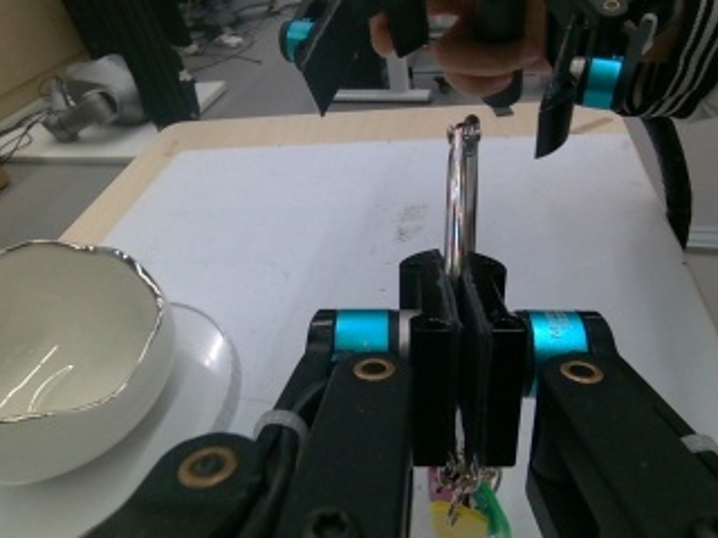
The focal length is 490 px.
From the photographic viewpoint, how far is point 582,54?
6.72 inches

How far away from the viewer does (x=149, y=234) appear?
478 mm

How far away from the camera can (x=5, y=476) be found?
0.809ft

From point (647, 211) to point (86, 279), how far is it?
1.373 feet

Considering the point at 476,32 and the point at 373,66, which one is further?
the point at 373,66

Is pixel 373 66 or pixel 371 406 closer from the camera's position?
pixel 371 406

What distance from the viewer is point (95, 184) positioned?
75.81 inches

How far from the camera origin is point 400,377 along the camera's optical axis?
0.225ft

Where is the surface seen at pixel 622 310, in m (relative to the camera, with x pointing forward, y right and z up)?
(0.318, 0.180, -0.028)

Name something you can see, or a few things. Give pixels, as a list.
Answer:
- ring [463, 191]

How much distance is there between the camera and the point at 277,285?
0.396m

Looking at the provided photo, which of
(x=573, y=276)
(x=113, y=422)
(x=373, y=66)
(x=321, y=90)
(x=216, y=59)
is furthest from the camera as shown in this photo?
(x=216, y=59)

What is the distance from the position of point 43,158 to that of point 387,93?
1460 millimetres

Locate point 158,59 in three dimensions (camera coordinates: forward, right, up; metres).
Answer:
(1.291, -0.512, 0.539)

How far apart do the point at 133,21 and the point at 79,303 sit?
3.807 ft

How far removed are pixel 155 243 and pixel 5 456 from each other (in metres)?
0.256

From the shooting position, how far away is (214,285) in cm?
40.9

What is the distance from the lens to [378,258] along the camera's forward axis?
0.398m
